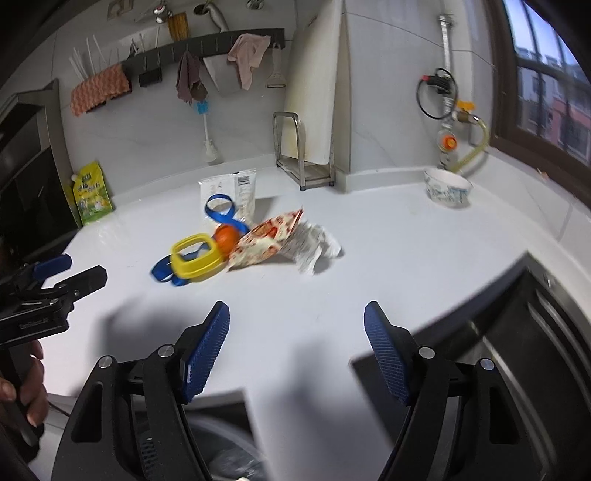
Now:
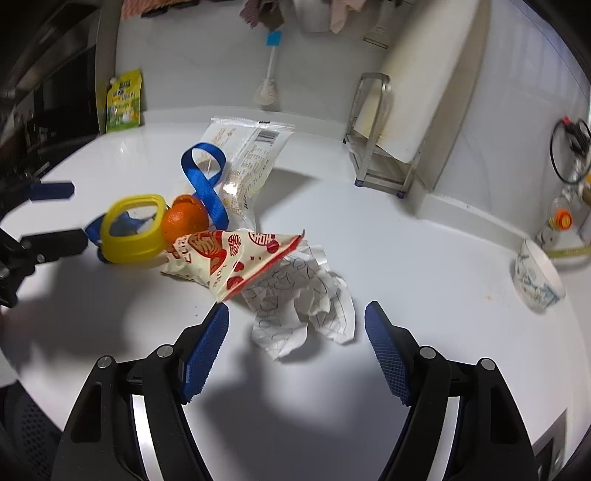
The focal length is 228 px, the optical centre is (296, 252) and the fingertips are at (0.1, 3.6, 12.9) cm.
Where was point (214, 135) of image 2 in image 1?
[209, 190]
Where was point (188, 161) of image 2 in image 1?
[208, 209]
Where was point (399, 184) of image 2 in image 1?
[328, 178]
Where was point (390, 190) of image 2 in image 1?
[324, 184]
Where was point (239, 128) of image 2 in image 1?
[223, 181]
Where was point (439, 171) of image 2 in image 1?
[348, 158]
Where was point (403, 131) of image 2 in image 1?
[318, 145]
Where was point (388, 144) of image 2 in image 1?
[311, 157]
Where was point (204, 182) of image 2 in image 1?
[224, 217]
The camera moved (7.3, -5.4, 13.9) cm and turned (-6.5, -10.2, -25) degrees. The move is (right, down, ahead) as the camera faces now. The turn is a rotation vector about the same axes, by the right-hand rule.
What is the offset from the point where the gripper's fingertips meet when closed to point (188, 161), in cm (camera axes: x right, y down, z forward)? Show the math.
Same point in image 1: (208, 209)
Lens distortion: too large to triangulate
Depth by eye: about 18.7 cm
Right of the camera: about -10.3 cm
Down from the camera: about -8.6 cm
Offset = (right, down, depth) - fingertips = (-10.3, -8.6, 18.7) - (0.1, 3.6, 12.9) = (-10.4, -12.2, 5.8) cm
Would closing now pinch that exact spot? no
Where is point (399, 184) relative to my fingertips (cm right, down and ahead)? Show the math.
Same point in image 1: (328, 178)
Lens distortion: too large to triangulate
Depth by eye: about 30.1 cm
Right of the camera: about 15.2 cm
Down from the camera: about -10.0 cm
Offset = (right, down, depth) - fingertips = (15.2, -10.0, 30.1) - (0.1, 3.6, 12.9) = (15.1, -13.6, 17.2) cm
Would closing now pinch that exact spot? no
